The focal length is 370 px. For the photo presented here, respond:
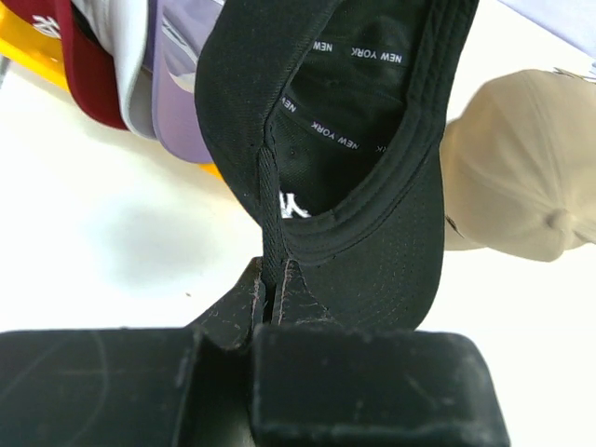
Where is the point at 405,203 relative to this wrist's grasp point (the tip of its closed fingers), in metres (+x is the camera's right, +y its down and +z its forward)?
(0.077, -0.031, 0.079)

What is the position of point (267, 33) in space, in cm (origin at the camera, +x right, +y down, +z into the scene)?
(-0.8, -7.0, 13.1)

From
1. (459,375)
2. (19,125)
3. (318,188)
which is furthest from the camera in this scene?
(19,125)

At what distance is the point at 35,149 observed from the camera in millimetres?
390

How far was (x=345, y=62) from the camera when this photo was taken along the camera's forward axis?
24.7 centimetres

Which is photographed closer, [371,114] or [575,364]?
[371,114]

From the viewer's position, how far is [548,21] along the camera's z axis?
53.2 centimetres

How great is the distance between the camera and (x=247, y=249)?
451 mm

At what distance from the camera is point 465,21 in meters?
0.228

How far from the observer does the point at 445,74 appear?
0.237 metres

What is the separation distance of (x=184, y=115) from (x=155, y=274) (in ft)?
0.625

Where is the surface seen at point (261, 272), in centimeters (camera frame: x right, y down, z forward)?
(-1.0, 1.5, 12.2)

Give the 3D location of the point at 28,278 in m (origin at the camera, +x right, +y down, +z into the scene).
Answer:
(-0.287, 0.057, 0.395)

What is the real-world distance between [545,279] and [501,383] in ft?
0.572

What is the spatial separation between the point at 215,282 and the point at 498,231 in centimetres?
30.8

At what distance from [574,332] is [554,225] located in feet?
1.403

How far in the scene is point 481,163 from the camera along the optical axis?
0.313 metres

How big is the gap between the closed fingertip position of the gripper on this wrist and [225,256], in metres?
0.306

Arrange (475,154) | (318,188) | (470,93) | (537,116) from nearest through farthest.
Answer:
(318,188)
(537,116)
(475,154)
(470,93)

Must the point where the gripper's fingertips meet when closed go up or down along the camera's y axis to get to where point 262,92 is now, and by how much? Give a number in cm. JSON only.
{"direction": "up", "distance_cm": 6.4}

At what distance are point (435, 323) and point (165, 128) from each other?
0.440 meters

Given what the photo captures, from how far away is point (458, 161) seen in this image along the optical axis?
33.7cm

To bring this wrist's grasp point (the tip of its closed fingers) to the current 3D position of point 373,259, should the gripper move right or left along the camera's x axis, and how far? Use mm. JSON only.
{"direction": "right", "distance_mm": 56}

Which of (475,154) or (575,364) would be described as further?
(575,364)

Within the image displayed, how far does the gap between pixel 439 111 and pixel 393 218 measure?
0.079 m

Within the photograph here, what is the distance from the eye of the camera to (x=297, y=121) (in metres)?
0.240

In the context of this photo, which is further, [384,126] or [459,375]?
[384,126]
